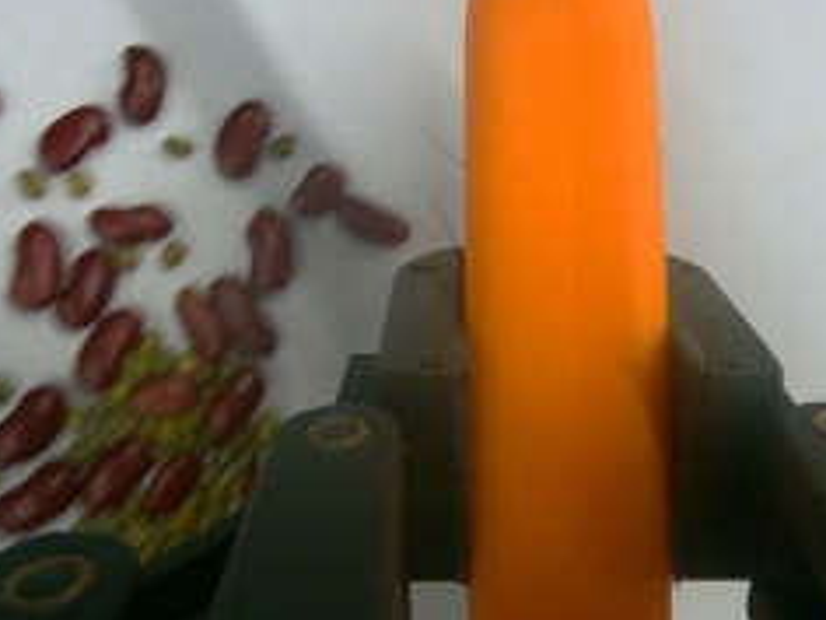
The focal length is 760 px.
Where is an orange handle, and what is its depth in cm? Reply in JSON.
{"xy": [565, 253], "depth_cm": 7.0}
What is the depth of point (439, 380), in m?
0.067
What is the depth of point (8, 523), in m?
0.134
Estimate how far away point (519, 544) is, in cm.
7.0
